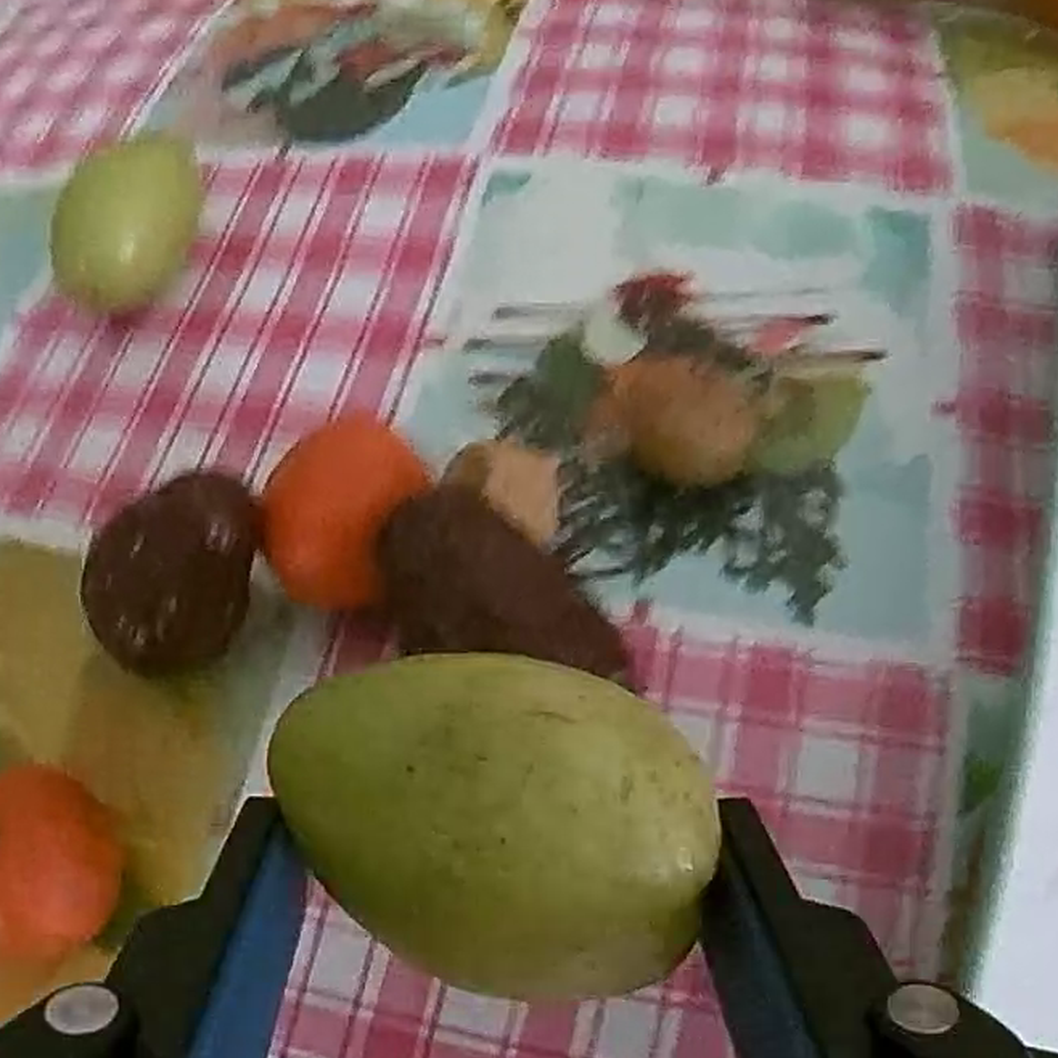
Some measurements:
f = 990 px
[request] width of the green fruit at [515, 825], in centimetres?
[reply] My estimate is 4.5 centimetres.
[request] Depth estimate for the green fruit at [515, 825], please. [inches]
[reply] Estimated at 3.3 inches.
